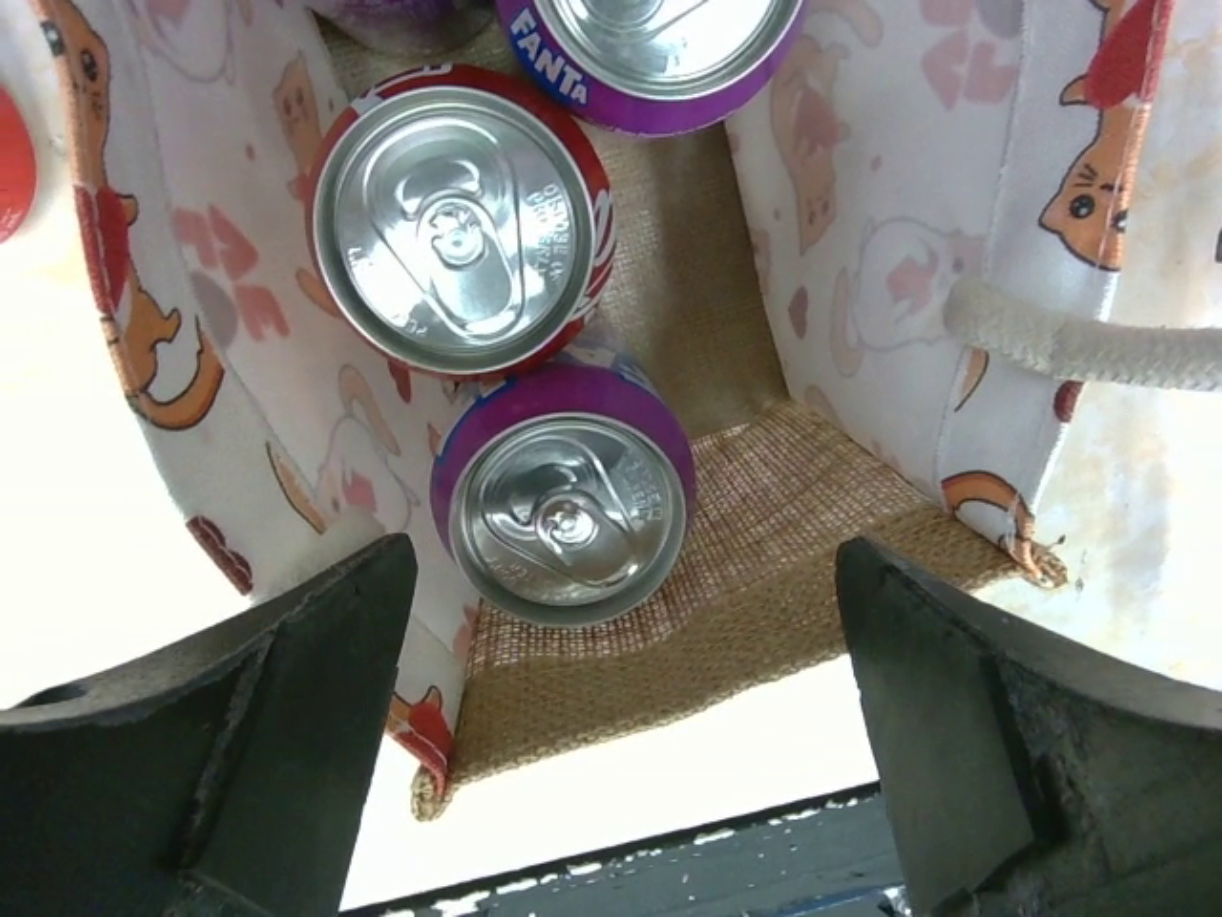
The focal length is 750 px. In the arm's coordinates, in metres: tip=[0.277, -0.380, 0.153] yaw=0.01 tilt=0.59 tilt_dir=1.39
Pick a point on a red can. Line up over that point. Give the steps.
Red can: pixel (461, 214)
Spot straight below the gripper: (614, 517)
Offset right in the picture ~ -0.030 m
Offset up in the picture ~ 0.065 m
Picture right, in the arm's axes = (cos(yaw), sin(yaw)) = (cos(0.01), sin(0.01)) = (1.000, 0.010)
Picture up, in the arm's axes = (-sin(yaw), cos(yaw)) = (-0.010, 1.000)
Move = offset right * picture right + offset up * picture up = -0.030 * (1.000, 0.010) + 0.065 * (-0.010, 1.000) = (-0.031, 0.065) m
Target = tip + move = (0.277, -0.380) + (-0.031, 0.065) = (0.246, -0.315) m
Distance to move = sqrt((-0.031)**2 + 0.065**2) = 0.072 m
Already lined up (within 0.02 m)? 0.072 >= 0.02, so no
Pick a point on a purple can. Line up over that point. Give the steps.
Purple can: pixel (652, 67)
Spot straight below the gripper: (614, 517)
Offset right in the picture ~ 0.007 m
Offset up in the picture ~ 0.092 m
Picture right, in the arm's axes = (cos(yaw), sin(yaw)) = (cos(0.01), sin(0.01)) = (1.000, 0.010)
Picture up, in the arm's axes = (-sin(yaw), cos(yaw)) = (-0.010, 1.000)
Move = offset right * picture right + offset up * picture up = 0.007 * (1.000, 0.010) + 0.092 * (-0.010, 1.000) = (0.006, 0.092) m
Target = tip + move = (0.277, -0.380) + (0.006, 0.092) = (0.283, -0.288) m
Distance to move = sqrt(0.006**2 + 0.092**2) = 0.092 m
Already lined up (within 0.02 m)? 0.092 >= 0.02, so no
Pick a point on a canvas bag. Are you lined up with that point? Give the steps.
Canvas bag: pixel (256, 396)
Spot straight below the gripper: (614, 517)
Offset right in the picture ~ -0.071 m
Offset up in the picture ~ 0.033 m
Picture right, in the arm's axes = (cos(yaw), sin(yaw)) = (cos(0.01), sin(0.01)) = (1.000, 0.010)
Picture up, in the arm's axes = (-sin(yaw), cos(yaw)) = (-0.010, 1.000)
Move = offset right * picture right + offset up * picture up = -0.071 * (1.000, 0.010) + 0.033 * (-0.010, 1.000) = (-0.071, 0.032) m
Target = tip + move = (0.277, -0.380) + (-0.071, 0.032) = (0.206, -0.348) m
Distance to move = sqrt((-0.071)**2 + 0.032**2) = 0.078 m
Lined up (within 0.02 m)? 0.078 >= 0.02, so no
